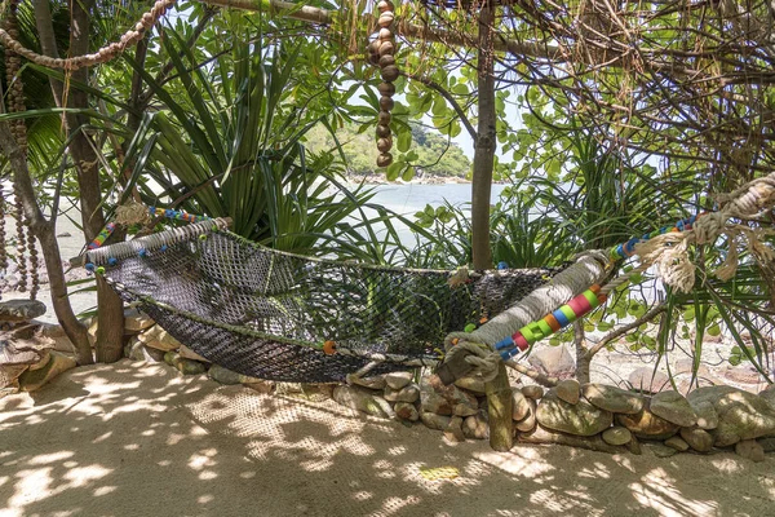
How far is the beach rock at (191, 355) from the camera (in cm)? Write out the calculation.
Edges: (180, 346), (209, 362)
Physical span ≈ 11.6 cm
Span in the image = √((209 − 180)² + (362 − 346)²) = 33 px
Focal length ≈ 590 px
Depth = focal length × physical span / span in the image = 590 × 11.6 / 33 = 207.4 cm
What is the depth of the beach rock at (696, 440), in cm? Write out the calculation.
Edges: (680, 435), (713, 443)
Physical span ≈ 9.4 cm
Span in the image = √((713 − 680)² + (443 − 435)²) = 34 px
Depth = focal length × physical span / span in the image = 590 × 9.4 / 34 = 163.1 cm
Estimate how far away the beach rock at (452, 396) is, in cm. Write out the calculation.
Edges: (419, 390), (478, 405)
Physical span ≈ 17.9 cm
Span in the image = √((478 − 419)² + (405 − 390)²) = 61 px
Depth = focal length × physical span / span in the image = 590 × 17.9 / 61 = 173.1 cm
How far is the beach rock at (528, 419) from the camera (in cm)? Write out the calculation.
Edges: (533, 400), (520, 432)
Physical span ≈ 9.7 cm
Span in the image = √((533 − 520)² + (432 − 400)²) = 35 px
Depth = focal length × physical span / span in the image = 590 × 9.7 / 35 = 163.5 cm
